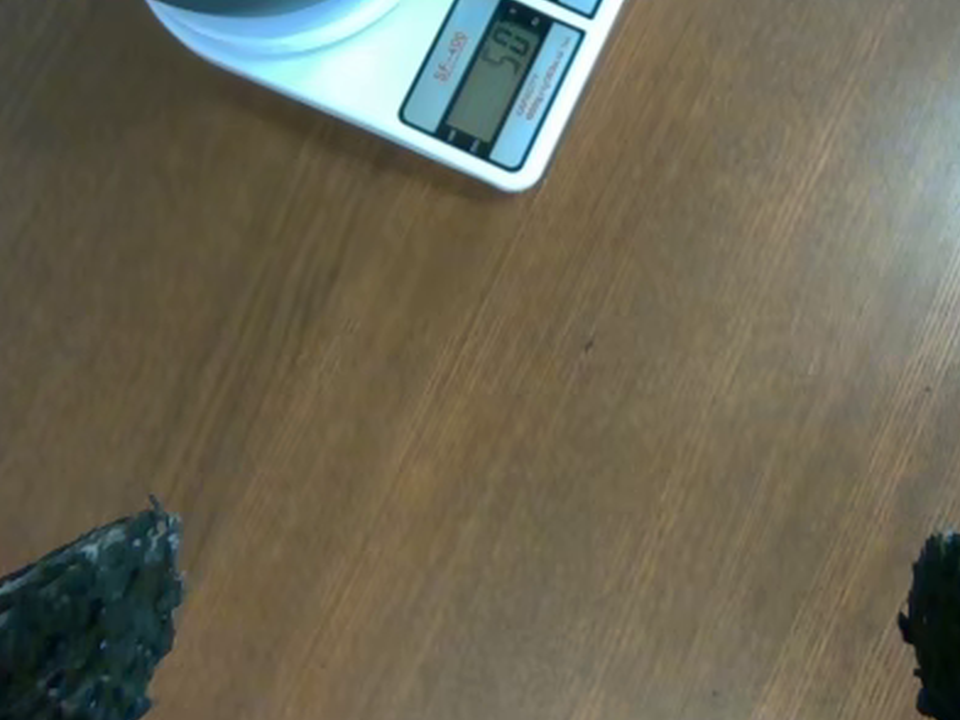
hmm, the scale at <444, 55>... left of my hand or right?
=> left
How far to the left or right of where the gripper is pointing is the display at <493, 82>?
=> 2.6 centimeters to the left
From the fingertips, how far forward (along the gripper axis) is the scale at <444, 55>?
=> 26.9 centimeters
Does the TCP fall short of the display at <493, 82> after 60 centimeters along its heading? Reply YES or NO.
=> NO
